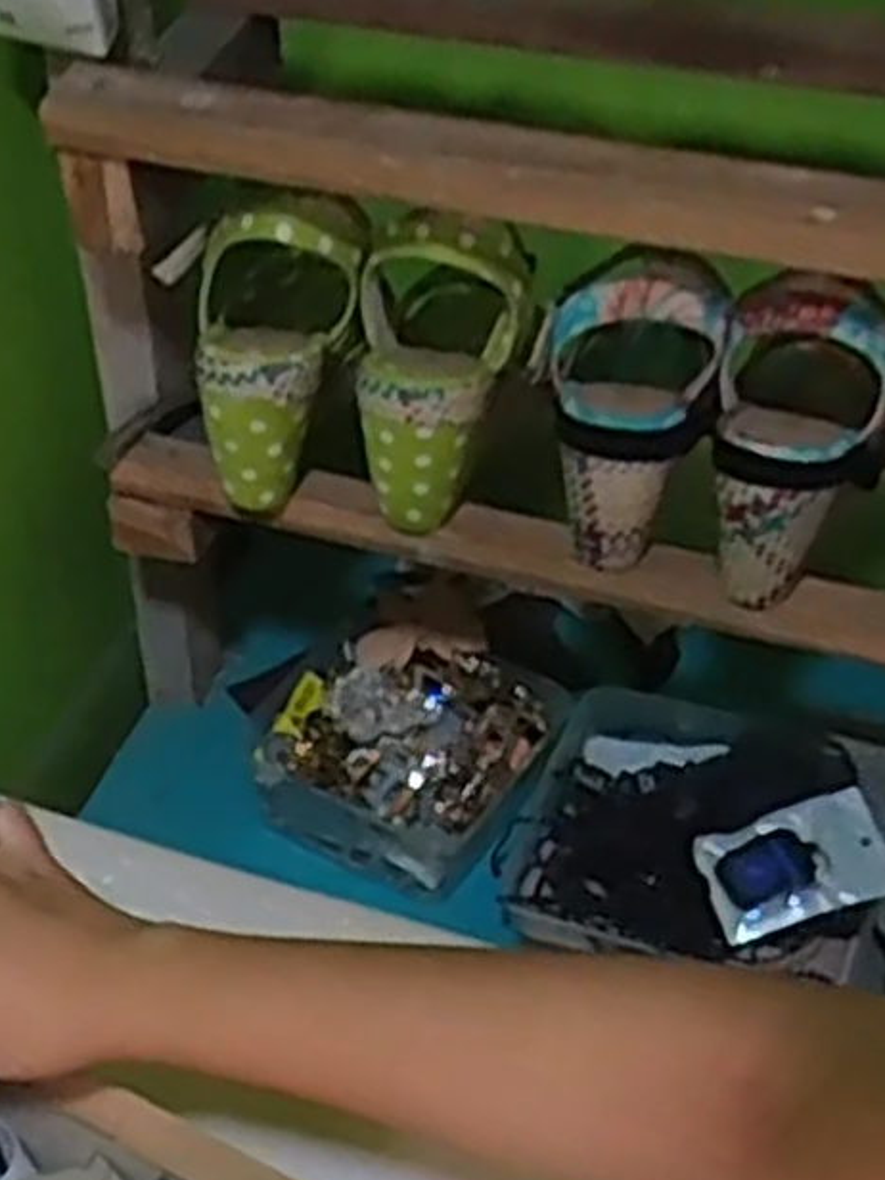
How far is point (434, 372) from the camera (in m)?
0.68
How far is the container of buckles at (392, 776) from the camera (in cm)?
93.6
